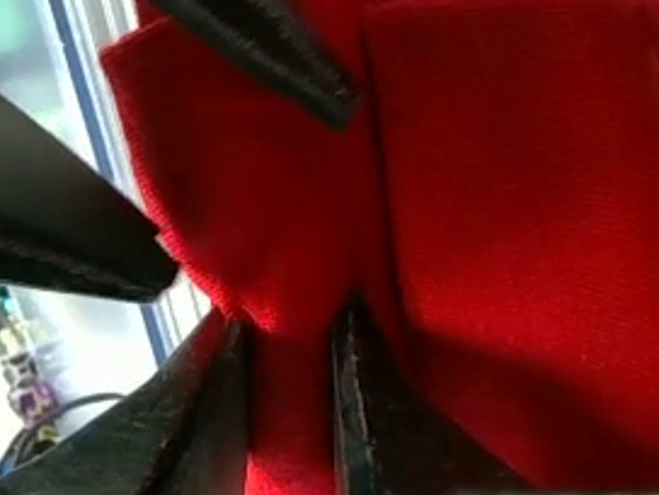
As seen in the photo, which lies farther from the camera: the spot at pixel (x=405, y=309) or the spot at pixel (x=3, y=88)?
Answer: spot at pixel (x=3, y=88)
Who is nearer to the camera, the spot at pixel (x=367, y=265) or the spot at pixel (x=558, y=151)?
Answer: spot at pixel (x=558, y=151)
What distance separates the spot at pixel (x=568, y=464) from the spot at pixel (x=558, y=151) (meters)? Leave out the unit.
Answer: 0.041
